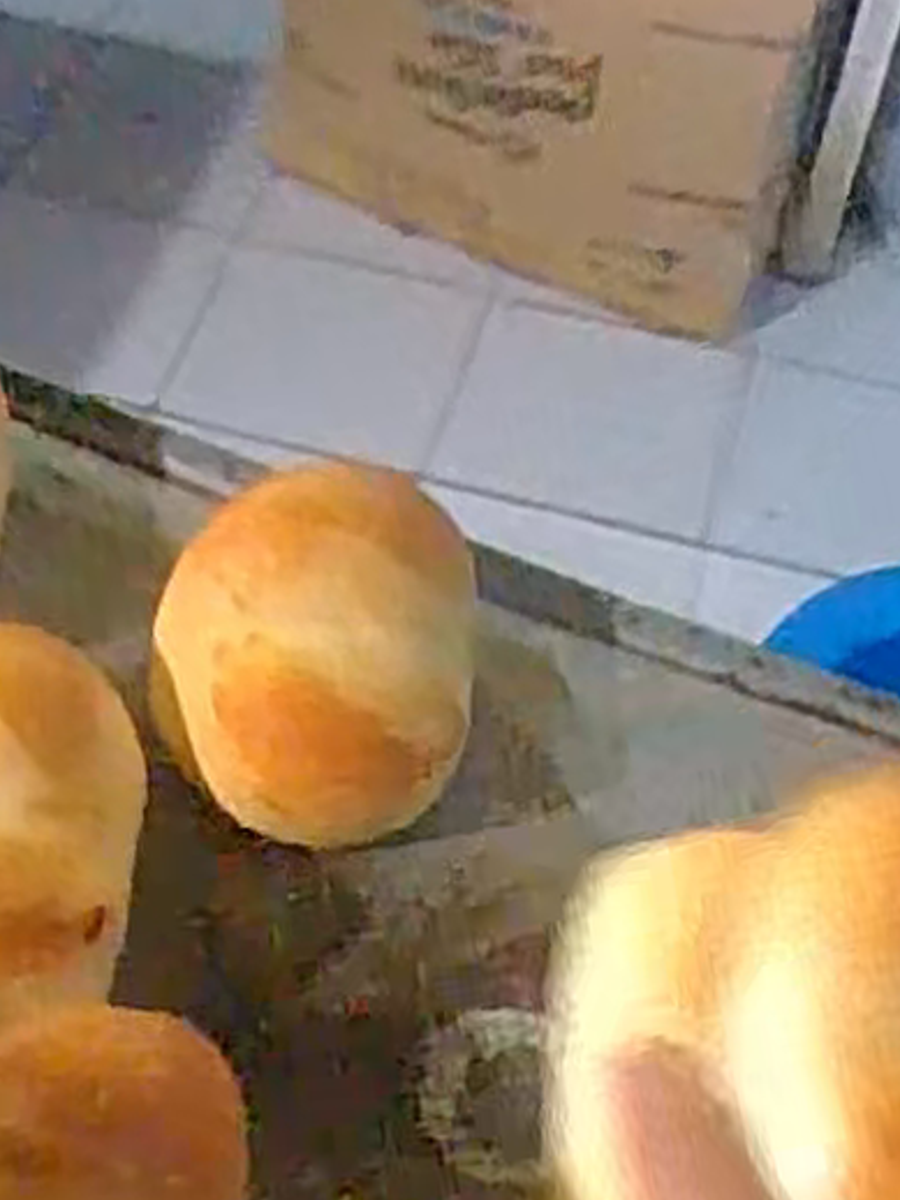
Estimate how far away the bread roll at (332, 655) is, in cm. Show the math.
Edges: (313, 459), (313, 852)
Real size ≈ 11.1 cm
Size in the image = 852 - 459 = 393 px
Focal length ≈ 1790 px
Distance = focal length · real size / size in the image = 1790 · 11.1 / 393 = 50.6 cm
